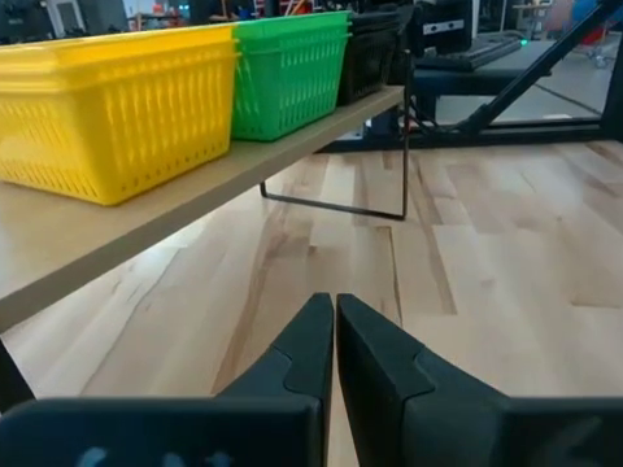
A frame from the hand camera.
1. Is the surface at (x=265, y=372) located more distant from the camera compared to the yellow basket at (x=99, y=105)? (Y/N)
N
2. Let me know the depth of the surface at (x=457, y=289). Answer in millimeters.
approximately 331 mm
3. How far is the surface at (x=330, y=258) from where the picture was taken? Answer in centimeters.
approximately 38.2 cm
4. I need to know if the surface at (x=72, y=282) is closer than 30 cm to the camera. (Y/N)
Y
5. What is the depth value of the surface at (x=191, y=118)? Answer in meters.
approximately 0.237 m
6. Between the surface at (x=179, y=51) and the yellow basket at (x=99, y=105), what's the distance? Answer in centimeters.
approximately 5.5 cm
